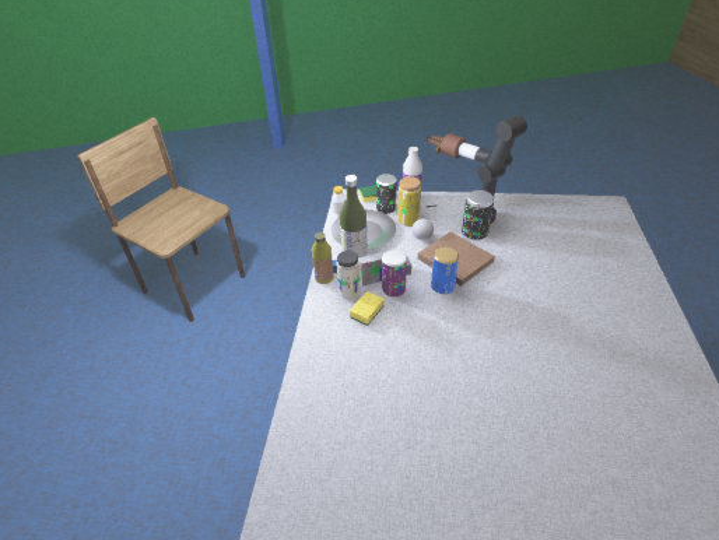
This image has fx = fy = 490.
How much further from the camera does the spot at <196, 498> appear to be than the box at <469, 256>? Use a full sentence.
Relative to the box at <469, 256>, the spot at <196, 498> is further back by 0.35m.

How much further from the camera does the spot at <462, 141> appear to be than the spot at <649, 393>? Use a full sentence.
Relative to the spot at <649, 393>, the spot at <462, 141> is further back by 0.47m.

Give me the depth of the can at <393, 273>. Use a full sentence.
The can at <393, 273> has a depth from the camera of 1.32m.

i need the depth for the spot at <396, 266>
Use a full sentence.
Relative to the camera, the spot at <396, 266> sits at a depth of 1.30m.

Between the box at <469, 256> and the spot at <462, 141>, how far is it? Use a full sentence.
The direct distance between the spot at <462, 141> and the box at <469, 256> works out to 0.40m.

